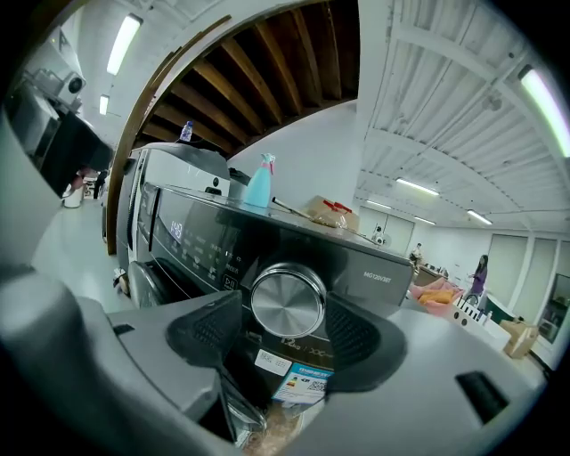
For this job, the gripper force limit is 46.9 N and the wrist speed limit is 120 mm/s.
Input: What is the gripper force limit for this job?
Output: The gripper force limit is 46.9 N.
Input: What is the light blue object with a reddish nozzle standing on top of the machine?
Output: A spray bottle
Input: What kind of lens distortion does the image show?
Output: Strong fisheye distortion
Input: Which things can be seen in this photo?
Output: A black-fronted appliance with a silver knob, a spray bottle, a white basket, gripper fingers, wooden beams and ceiling lights are in view.
Input: how far between the surface at column 350, row 300 and the dial at column 288, row 301
Output: 1.9 inches.
